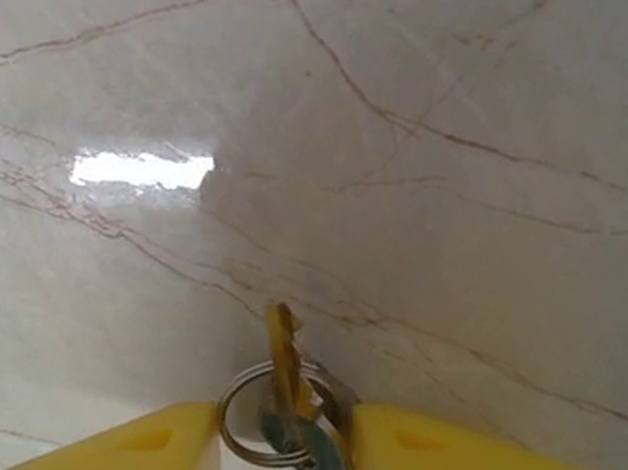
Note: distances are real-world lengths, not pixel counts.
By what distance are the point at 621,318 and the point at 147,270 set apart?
54 mm

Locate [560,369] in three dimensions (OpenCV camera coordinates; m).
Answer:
(0.027, 0.015, 0.082)

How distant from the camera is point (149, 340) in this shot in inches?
3.76

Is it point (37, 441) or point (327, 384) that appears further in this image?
point (37, 441)

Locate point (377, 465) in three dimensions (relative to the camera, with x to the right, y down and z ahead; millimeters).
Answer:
(6, 23, 75)

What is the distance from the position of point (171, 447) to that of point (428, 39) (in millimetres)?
50

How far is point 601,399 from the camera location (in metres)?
0.08

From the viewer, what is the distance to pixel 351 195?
0.254 feet

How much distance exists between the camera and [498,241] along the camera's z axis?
0.08 m

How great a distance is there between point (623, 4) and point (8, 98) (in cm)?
6.6

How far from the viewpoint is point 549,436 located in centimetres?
8.7

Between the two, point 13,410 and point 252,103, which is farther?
point 13,410

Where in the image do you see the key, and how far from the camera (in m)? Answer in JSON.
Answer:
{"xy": [283, 368], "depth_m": 0.090}

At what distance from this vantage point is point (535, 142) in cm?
7.0

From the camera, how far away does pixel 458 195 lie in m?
0.07

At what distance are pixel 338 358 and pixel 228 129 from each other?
31mm

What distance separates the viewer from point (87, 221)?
0.289ft
